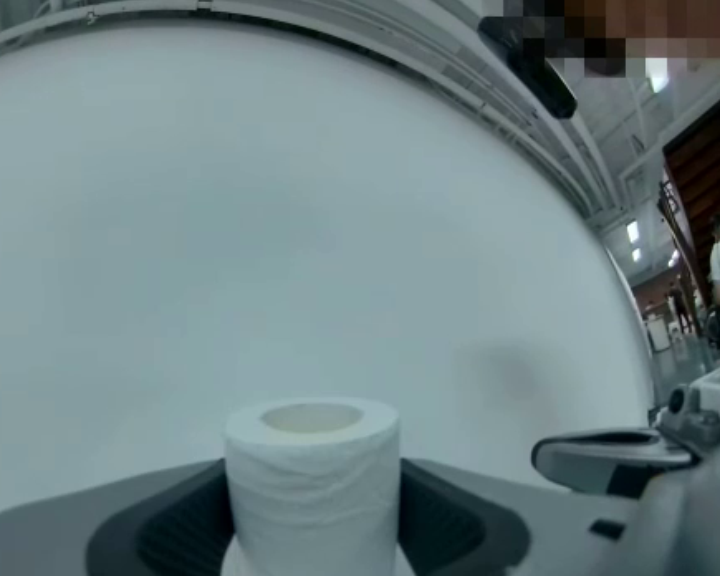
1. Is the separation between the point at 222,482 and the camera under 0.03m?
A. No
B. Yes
A
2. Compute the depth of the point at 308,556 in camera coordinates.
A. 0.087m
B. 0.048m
B
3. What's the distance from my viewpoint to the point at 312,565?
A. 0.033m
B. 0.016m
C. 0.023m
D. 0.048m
D
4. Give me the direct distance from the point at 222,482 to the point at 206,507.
0.011m.
